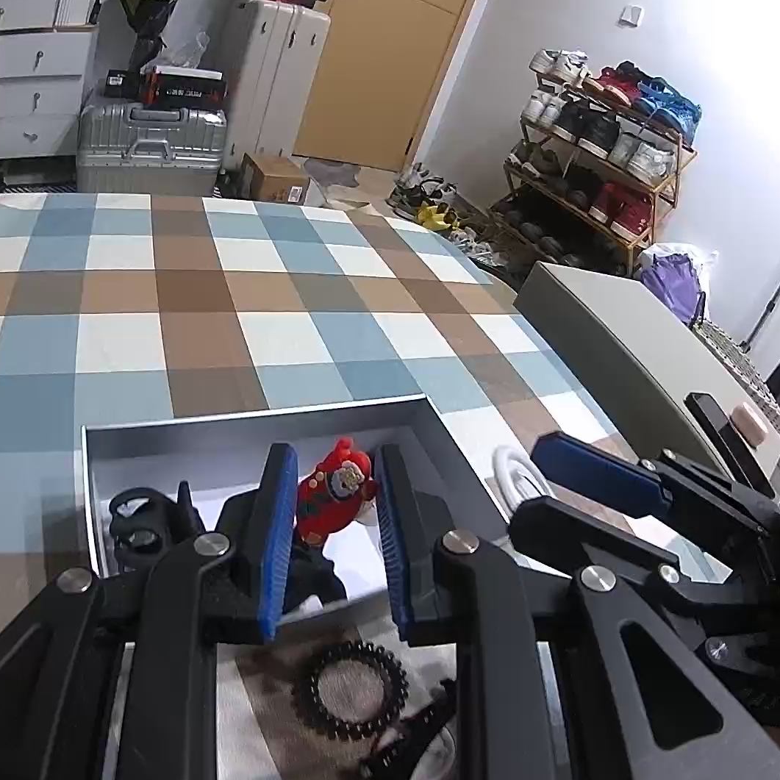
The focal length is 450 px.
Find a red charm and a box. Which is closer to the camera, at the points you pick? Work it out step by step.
Red charm: pixel (340, 483), depth ≈ 11.6 cm
Box: pixel (267, 178), depth ≈ 138.0 cm
Compare the depths: 11.6 < 138.0
Closer: red charm
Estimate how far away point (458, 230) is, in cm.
168.2
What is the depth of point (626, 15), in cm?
118.9
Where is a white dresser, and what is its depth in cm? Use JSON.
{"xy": [46, 39], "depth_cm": 97.9}
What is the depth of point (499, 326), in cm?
47.9
